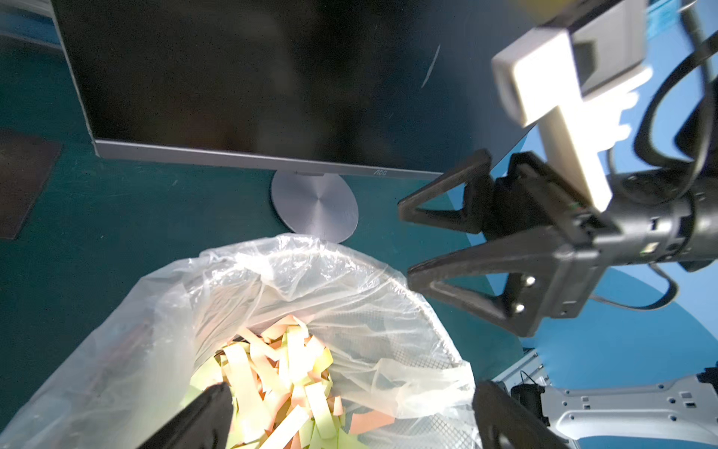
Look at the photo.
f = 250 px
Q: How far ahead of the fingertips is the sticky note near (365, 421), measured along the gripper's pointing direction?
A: Still 9.3 centimeters.
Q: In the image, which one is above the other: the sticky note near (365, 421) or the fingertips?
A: The fingertips appear above the sticky note near (365, 421) in the image.
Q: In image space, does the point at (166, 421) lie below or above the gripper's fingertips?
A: The point at (166, 421) appears below the gripper's fingertips in the 2D image.
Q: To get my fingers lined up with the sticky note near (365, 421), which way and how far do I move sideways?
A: Should be 1.2 centimeters to the right.
